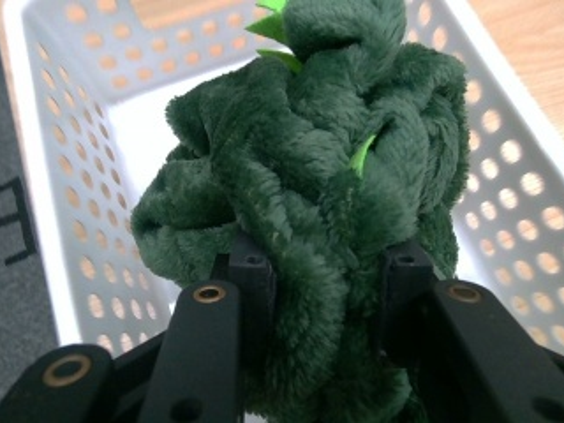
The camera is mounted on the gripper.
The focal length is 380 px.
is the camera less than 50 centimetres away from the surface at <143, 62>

Yes.

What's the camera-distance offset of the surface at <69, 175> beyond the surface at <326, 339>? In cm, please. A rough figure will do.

7 centimetres.

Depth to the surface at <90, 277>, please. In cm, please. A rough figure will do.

13 centimetres.

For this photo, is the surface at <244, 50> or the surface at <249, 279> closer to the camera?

The surface at <249, 279>.

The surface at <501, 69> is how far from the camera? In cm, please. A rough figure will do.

14 centimetres.

